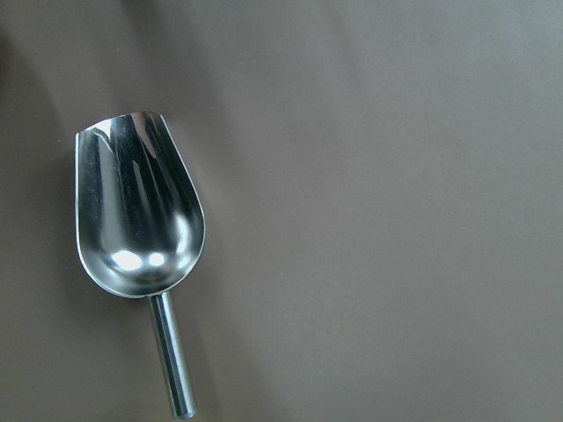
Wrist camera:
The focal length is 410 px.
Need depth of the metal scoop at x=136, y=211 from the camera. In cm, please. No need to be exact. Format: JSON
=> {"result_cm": 33}
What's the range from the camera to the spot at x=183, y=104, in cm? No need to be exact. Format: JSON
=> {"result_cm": 34}
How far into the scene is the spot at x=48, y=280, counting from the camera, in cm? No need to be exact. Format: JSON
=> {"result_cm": 35}
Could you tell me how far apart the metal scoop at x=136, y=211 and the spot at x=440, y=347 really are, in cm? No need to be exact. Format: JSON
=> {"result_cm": 29}
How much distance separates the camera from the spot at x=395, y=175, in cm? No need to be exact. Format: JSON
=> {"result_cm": 35}
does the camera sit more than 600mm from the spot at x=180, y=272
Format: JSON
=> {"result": false}
